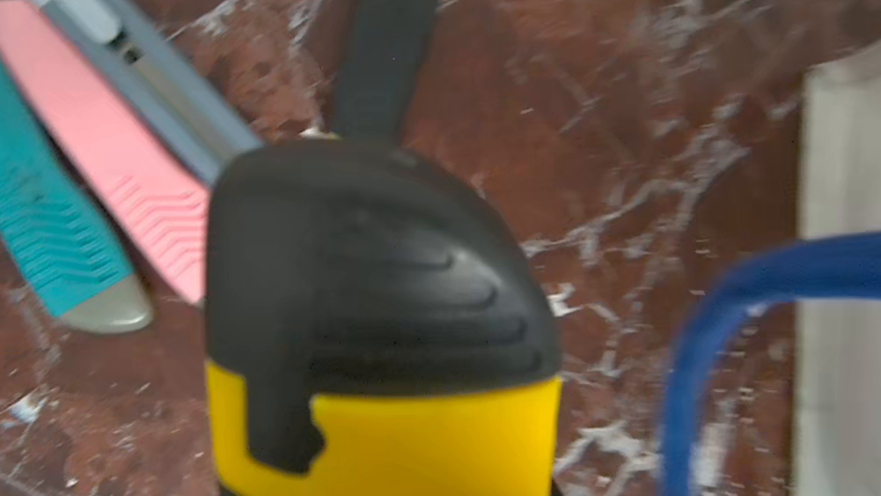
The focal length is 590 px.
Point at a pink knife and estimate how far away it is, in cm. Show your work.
Position in the image: (147, 192)
Endpoints: (76, 167), (137, 117)
Span in the image = sqrt((137 - 76)^2 + (167 - 117)^2) = 79 px
True span ≈ 3.0 cm
Distance = focal length * true span / span in the image = 590 * 3.0 / 79 = 22.4 cm
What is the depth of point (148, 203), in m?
0.237
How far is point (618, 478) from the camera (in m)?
0.271
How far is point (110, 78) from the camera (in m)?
0.243
